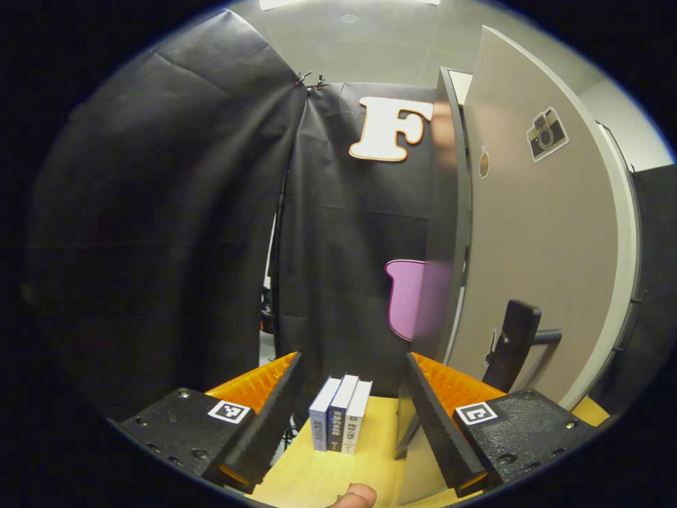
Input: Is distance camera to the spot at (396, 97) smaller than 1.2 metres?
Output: Yes
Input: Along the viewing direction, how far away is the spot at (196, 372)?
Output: 0.423 metres
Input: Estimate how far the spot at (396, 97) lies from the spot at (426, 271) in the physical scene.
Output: 0.689 metres
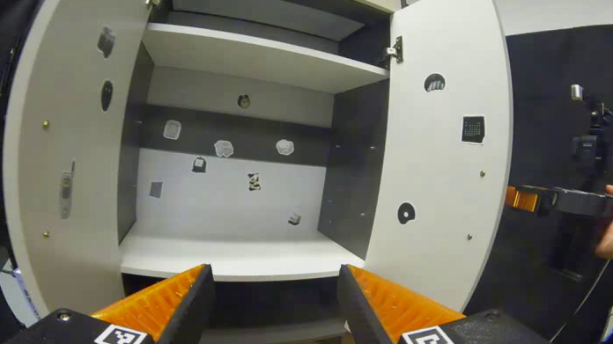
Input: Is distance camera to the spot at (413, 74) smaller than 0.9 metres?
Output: Yes
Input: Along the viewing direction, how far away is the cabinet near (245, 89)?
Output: 0.641 metres
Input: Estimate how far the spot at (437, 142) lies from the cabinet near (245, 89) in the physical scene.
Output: 0.462 metres
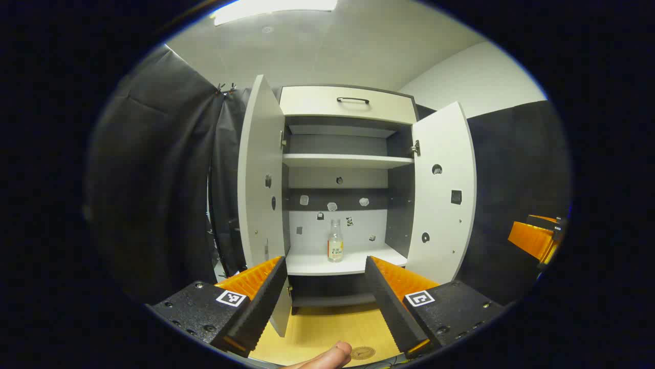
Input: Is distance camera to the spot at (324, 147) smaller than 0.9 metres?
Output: Yes
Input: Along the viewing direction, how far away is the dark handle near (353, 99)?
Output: 0.469 metres
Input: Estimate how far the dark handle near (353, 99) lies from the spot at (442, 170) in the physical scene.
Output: 0.377 metres
